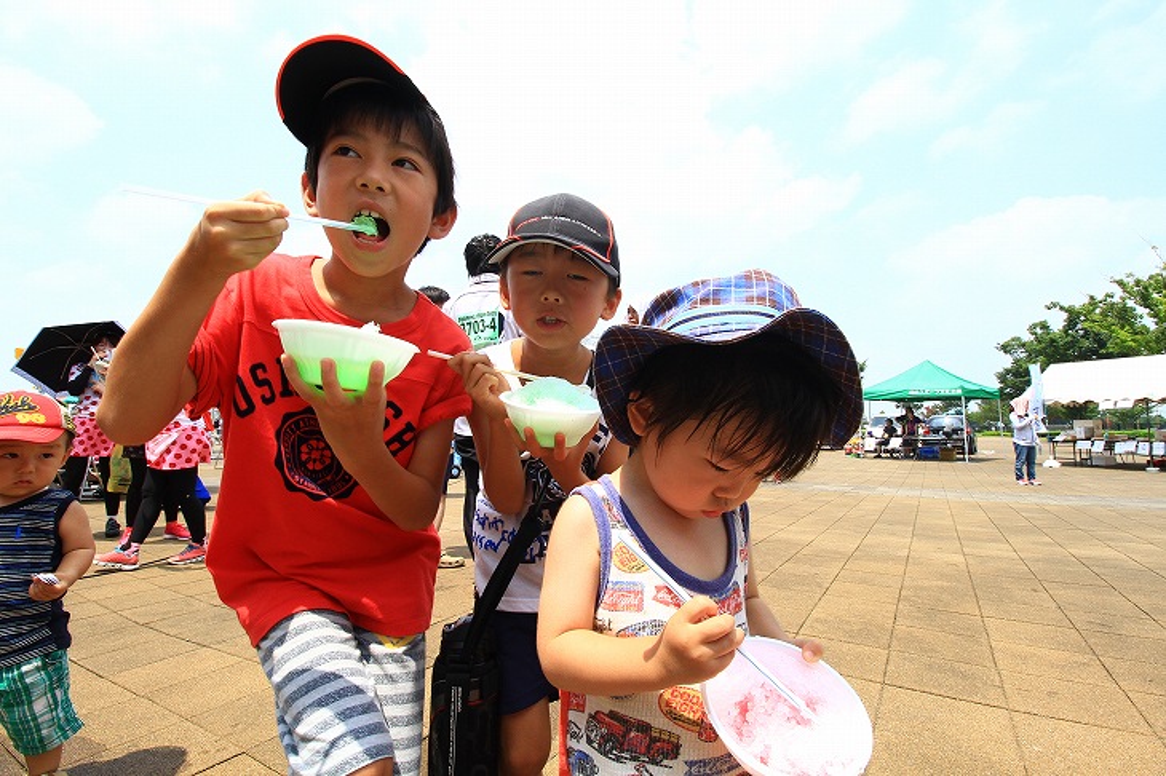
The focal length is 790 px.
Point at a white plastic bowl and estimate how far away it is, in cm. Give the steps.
Pixel: (342, 350)
Opposite edges: (280, 340), (408, 361)
Apparent span = √((408 − 280)² + (361 − 340)²) = 130 px
True span ≈ 12.5 cm
Distance = focal length × true span ÷ apparent span = 790 × 12.5 ÷ 130 = 76.0 cm
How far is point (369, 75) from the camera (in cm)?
94.2
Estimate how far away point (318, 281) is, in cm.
99.0
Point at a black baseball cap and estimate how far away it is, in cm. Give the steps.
Pixel: (331, 77)
Opposite edges: (275, 93), (395, 64)
Apparent span = √((395 − 275)² + (93 − 64)²) = 123 px
True span ≈ 14.5 cm
Distance = focal length × true span ÷ apparent span = 790 × 14.5 ÷ 123 = 93.1 cm
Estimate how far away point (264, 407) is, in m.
0.90
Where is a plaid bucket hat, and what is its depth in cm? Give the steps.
Pixel: (724, 328)
Opposite edges: (599, 340), (845, 337)
Apparent span = √((845 − 599)² + (340 − 337)²) = 246 px
True span ≈ 26.4 cm
Distance = focal length × true span ÷ apparent span = 790 × 26.4 ÷ 246 = 84.8 cm
